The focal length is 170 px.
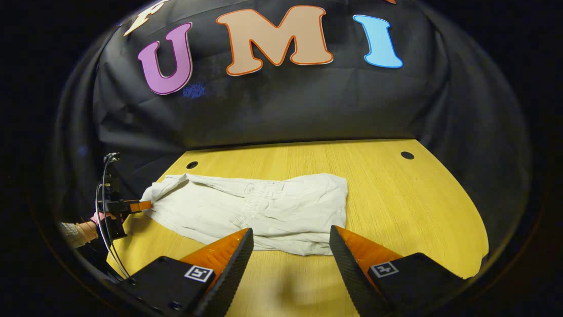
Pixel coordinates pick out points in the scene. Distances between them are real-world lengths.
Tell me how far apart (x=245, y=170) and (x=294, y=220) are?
0.291 meters

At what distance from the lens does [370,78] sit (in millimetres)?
432

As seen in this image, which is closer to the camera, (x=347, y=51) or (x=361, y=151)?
(x=347, y=51)

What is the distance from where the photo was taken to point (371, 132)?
562 mm

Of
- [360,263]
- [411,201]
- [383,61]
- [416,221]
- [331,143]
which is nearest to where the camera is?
[360,263]

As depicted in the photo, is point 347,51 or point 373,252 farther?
point 347,51

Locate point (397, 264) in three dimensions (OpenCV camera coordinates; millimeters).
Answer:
(71, 73, 59)

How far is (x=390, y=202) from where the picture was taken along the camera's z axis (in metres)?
0.329

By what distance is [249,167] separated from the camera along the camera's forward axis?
550 mm

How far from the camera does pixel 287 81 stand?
0.475m

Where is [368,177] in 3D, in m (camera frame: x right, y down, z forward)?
(0.257, 0.064, 0.427)

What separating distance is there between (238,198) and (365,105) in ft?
1.768

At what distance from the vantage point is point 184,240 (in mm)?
300

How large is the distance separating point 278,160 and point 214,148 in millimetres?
340

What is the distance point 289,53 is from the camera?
0.409 metres

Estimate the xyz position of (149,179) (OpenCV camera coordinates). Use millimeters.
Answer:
(-708, 118, 649)

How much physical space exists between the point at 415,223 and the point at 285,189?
1.131 feet

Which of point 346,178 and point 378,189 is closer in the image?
point 378,189

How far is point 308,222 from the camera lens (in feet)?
0.941

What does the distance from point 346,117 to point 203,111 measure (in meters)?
0.529

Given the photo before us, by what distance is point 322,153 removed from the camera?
0.571m

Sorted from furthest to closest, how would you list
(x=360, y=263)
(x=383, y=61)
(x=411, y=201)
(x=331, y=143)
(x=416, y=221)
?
1. (x=331, y=143)
2. (x=383, y=61)
3. (x=411, y=201)
4. (x=416, y=221)
5. (x=360, y=263)

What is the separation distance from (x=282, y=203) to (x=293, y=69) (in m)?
0.449
